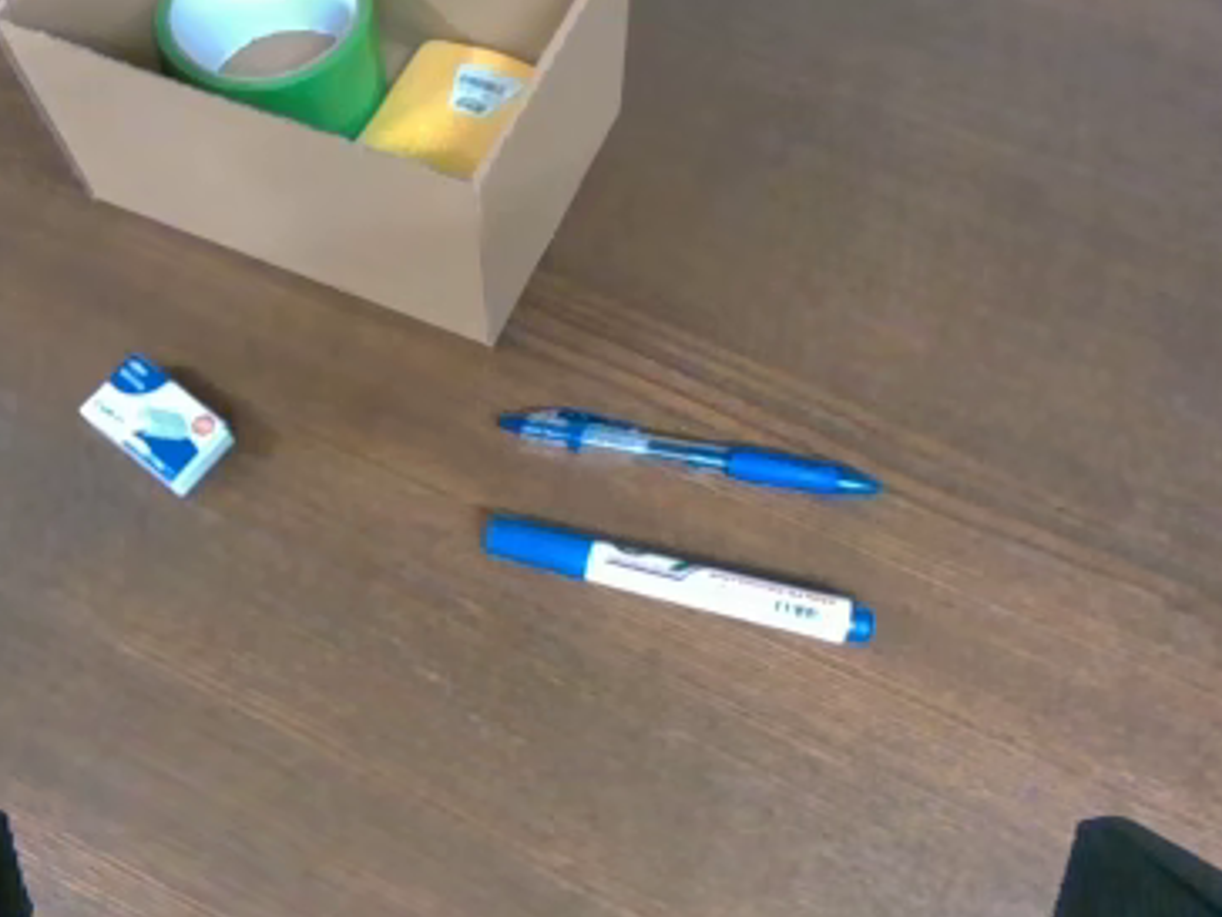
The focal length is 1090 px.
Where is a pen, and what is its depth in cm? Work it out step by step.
Location: (548, 549)
Opposite edges: (484, 532), (871, 628)
Size in pixels = √((871 - 484)² + (628 - 532)²) = 399 px
Physical size ≈ 14.0 cm
Depth = focal length × physical size / size in pixels = 1090 × 14.0 / 399 = 38.2 cm
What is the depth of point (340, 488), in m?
0.415
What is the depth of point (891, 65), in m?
0.499
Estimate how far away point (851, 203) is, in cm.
46.6
